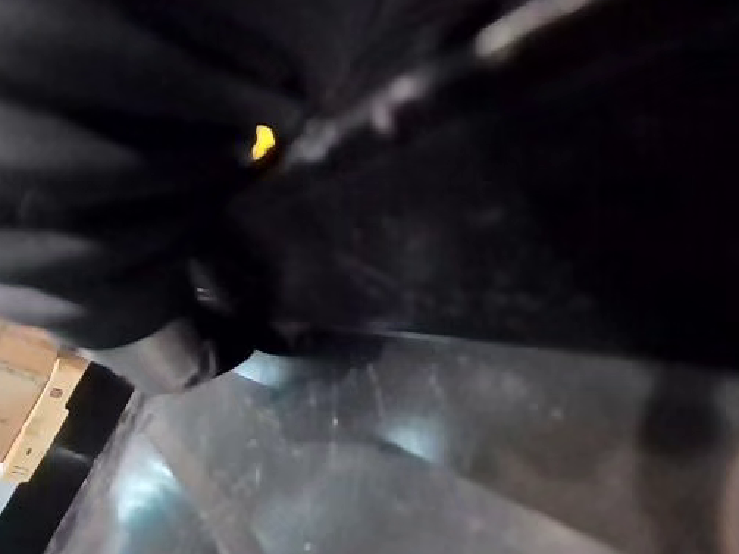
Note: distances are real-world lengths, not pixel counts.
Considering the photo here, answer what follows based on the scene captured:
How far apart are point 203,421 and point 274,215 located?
0.086m

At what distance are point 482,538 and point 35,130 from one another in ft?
0.264

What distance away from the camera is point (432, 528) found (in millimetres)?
76

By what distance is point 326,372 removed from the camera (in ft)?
0.368

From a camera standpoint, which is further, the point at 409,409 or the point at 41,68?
the point at 409,409

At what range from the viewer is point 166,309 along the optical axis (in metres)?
0.086

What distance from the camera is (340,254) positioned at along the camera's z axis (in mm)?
93

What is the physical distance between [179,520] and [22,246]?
94mm

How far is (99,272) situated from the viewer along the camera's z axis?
0.217 feet

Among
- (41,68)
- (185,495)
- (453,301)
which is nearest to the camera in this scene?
(41,68)

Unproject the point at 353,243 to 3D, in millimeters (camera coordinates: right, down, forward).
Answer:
(-3, -6, 89)

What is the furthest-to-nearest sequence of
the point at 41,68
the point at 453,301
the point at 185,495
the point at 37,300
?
the point at 185,495 > the point at 453,301 > the point at 37,300 > the point at 41,68

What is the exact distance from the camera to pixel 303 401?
0.365 feet

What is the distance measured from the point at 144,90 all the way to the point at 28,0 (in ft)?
0.038

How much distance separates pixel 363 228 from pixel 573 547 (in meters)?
0.059

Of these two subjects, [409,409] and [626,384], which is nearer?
[626,384]

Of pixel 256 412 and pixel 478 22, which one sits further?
pixel 256 412

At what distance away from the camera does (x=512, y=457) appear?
76mm

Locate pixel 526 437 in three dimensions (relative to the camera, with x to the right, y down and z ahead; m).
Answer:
(0.025, 0.026, 0.076)

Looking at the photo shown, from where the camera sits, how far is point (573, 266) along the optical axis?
6.9 centimetres

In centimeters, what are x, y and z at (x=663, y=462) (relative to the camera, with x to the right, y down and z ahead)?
(3.9, 2.5, 6.3)

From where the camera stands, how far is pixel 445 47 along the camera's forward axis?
55 mm

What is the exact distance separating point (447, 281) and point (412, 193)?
19 millimetres
